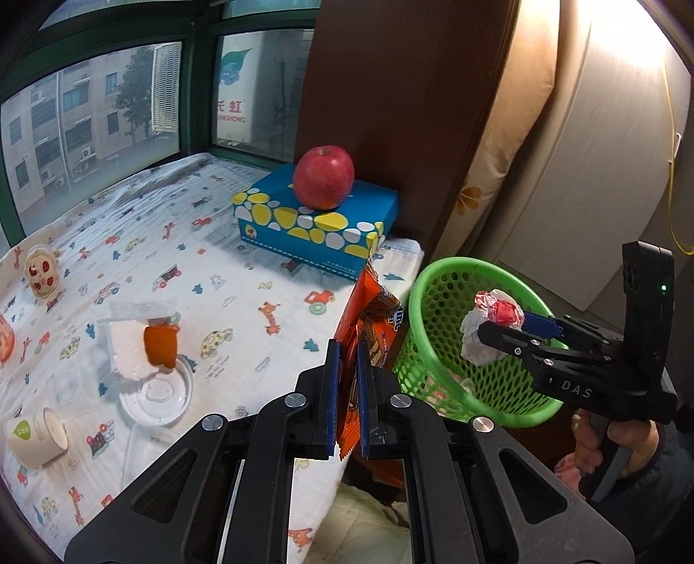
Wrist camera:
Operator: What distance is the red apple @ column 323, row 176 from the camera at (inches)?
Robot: 12.4 inches
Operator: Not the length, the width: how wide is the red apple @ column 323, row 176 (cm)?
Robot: 8.3 centimeters
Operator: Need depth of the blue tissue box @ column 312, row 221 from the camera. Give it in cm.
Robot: 33.8 centimeters
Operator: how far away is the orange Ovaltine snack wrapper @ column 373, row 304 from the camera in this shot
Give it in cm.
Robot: 12.4 centimeters
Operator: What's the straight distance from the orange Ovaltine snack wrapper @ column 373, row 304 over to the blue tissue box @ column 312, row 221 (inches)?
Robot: 9.4 inches
